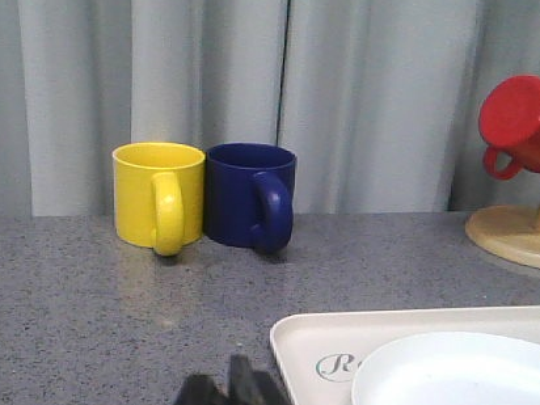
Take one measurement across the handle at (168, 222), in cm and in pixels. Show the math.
Real span ≈ 7.4 cm
Opposite edges: (168, 172), (168, 254)
Apparent span = 254 - 172 = 82 px
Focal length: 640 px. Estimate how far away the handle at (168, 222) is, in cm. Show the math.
Distance from the camera = focal length · real span / apparent span = 640 · 7.4 / 82 = 57.8 cm
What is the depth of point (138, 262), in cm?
58.9
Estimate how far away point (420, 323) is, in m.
0.502
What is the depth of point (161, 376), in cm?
43.0
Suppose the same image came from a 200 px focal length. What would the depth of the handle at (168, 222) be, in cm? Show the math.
Distance from the camera = focal length · real span / apparent span = 200 · 7.4 / 82 = 18.0 cm
